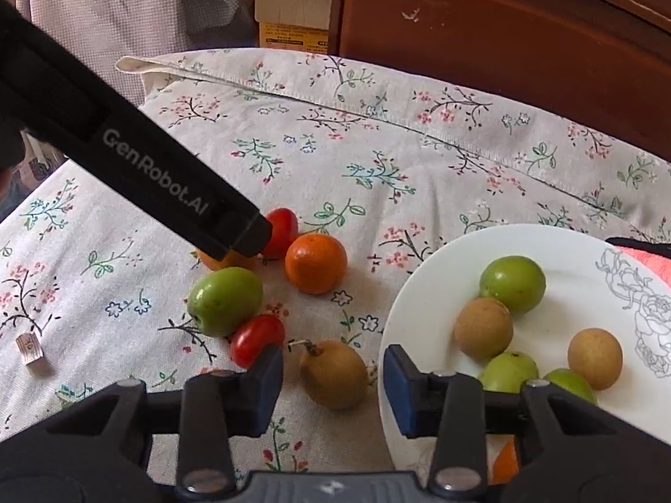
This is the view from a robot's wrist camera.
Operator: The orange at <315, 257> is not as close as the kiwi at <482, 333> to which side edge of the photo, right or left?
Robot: Right
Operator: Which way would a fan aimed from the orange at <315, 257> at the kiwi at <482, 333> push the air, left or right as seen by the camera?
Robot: Right
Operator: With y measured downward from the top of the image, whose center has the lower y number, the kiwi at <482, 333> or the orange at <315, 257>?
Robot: The orange
